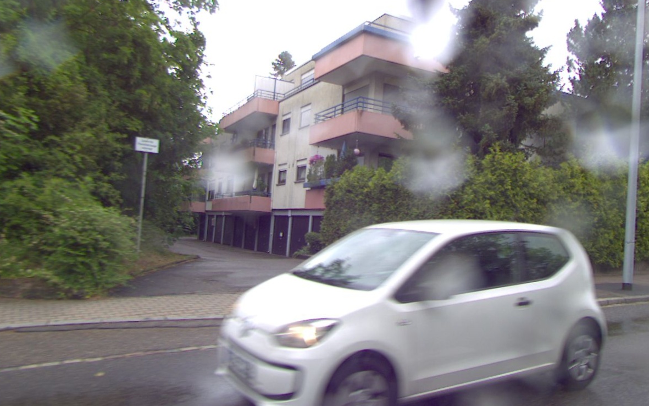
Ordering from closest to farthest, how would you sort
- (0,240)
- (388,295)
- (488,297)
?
(388,295)
(488,297)
(0,240)

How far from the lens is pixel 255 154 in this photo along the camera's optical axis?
31504 mm

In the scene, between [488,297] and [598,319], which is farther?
[598,319]

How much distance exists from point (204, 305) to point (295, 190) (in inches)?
799

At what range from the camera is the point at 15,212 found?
8.94 meters

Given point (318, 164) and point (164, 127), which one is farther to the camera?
point (318, 164)

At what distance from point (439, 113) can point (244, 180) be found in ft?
71.8

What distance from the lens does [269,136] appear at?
109 feet

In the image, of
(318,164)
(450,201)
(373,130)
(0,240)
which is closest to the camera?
(0,240)

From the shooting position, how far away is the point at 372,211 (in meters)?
14.8

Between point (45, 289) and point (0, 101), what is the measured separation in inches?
130

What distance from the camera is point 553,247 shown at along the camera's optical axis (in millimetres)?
4742

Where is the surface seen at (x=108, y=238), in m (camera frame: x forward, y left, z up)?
(8.93, 3.52, -0.56)

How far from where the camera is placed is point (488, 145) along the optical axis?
13.1 m

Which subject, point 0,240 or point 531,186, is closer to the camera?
point 0,240

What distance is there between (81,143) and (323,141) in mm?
14196

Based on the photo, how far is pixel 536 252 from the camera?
191 inches

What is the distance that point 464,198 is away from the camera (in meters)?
12.2

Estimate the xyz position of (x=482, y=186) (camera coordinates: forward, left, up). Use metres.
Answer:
(12.54, -3.71, 0.37)

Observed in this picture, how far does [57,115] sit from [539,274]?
32.6 ft

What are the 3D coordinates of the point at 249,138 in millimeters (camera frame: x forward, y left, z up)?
(31928, 4387, 3633)

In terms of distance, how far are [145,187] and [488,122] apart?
923 cm

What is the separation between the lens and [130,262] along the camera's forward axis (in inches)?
425
